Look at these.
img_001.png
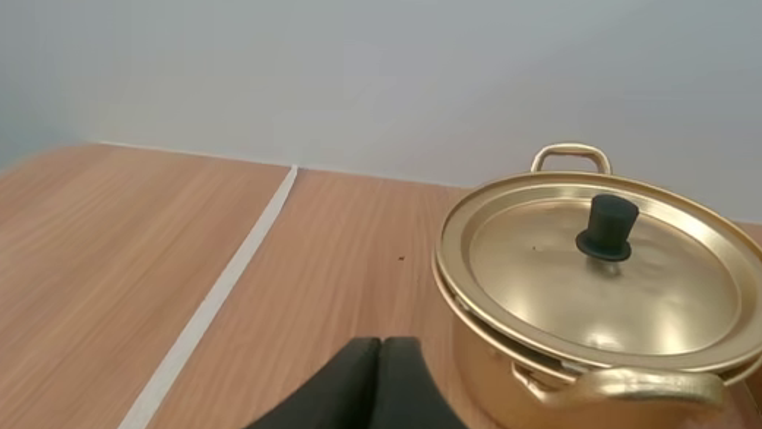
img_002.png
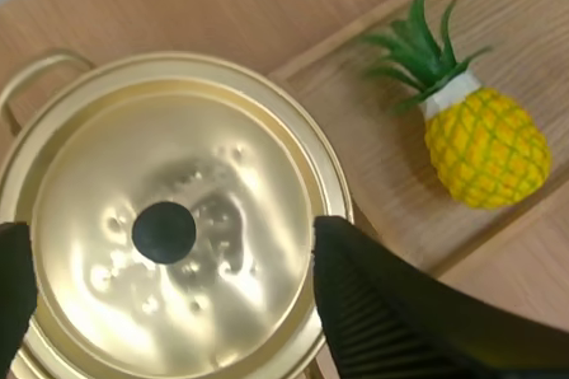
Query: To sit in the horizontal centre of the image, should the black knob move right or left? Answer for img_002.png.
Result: right
